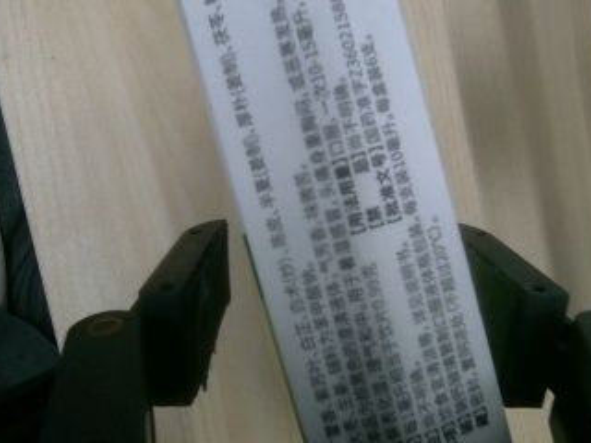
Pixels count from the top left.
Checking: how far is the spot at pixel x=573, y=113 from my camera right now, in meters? About 0.151 m.
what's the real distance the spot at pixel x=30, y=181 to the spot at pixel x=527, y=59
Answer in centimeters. About 18.5 cm.
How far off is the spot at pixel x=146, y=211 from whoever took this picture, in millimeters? About 144 mm.
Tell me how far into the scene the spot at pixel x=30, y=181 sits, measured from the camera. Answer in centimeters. About 14.0 cm.
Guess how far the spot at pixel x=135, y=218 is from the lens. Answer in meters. About 0.144 m.
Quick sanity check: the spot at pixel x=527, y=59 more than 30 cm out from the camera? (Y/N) N.
